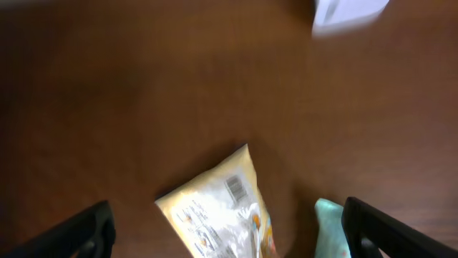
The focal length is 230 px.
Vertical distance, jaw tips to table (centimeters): 20.9
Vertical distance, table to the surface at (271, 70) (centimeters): 0.0
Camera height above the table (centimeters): 30.7
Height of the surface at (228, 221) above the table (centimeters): 4.1
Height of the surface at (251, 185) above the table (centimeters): 4.3
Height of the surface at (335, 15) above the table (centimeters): 2.7
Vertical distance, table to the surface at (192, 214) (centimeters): 3.1
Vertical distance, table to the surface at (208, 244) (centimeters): 2.9
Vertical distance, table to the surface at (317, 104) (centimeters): 0.0
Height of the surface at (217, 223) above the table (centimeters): 3.7
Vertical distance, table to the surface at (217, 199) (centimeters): 3.9
